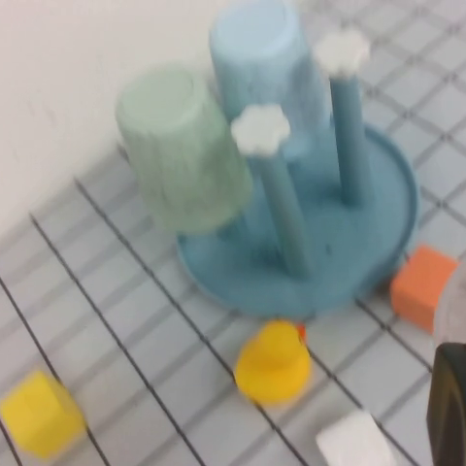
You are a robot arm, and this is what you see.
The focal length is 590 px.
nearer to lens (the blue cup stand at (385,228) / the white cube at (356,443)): the white cube
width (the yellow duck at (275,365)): 50 millimeters
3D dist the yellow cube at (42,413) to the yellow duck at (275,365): 153 millimeters
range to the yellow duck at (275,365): 376 millimeters
